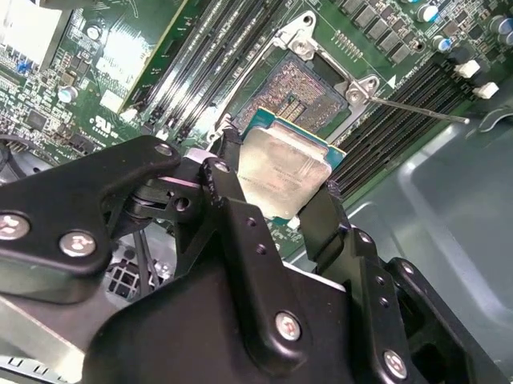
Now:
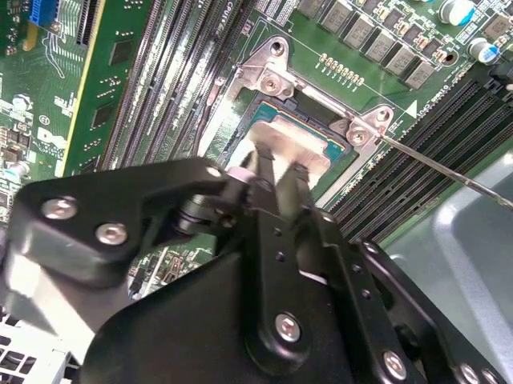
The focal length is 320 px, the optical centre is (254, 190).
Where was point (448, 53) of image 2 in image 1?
[419, 43]
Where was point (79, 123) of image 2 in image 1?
[161, 46]
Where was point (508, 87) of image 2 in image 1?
[455, 68]
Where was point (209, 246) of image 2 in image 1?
hidden
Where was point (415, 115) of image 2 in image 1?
[393, 86]
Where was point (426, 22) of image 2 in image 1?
[407, 18]
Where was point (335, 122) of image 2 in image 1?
[338, 84]
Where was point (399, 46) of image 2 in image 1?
[390, 31]
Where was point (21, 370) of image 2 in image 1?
hidden
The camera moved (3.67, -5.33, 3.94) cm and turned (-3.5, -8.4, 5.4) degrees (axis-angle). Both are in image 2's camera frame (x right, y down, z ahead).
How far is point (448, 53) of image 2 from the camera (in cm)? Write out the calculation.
Match in image 1: (419, 43)
Lens distortion: small
With the camera's turn undone = (419, 43) rotated by (3.5, 8.4, -5.4) degrees = (473, -16)
Disparity in y = -16 − 53 = -69 px
Pixels from centre = -16 − 190 = -206 px
Depth = (focal length × move down − pixels from centre × move ahead) / disparity = (320 × (-5.33) − (-206) × 3.94) / (-69) = (-1705.6 − (-811.64)) / (-69) = -893.96 / (-69) = 13.0 cm
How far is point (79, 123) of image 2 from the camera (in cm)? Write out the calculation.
Match in image 1: (161, 46)
Lens distortion: small
With the camera's turn undone = (161, 46) rotated by (3.5, 8.4, -5.4) degrees = (194, 35)
Disparity in x = 194 − 79 = 115 px
Pixels from centre = 194 − 254 = -60 px
Depth = (focal length × move right − pixels from centre × move ahead) / disparity = (320 × 3.67 − (-60) × 3.94) / 115 = (1174.4 − (-236.4)) / 115 = 1410.8 / 115 = 12.3 cm
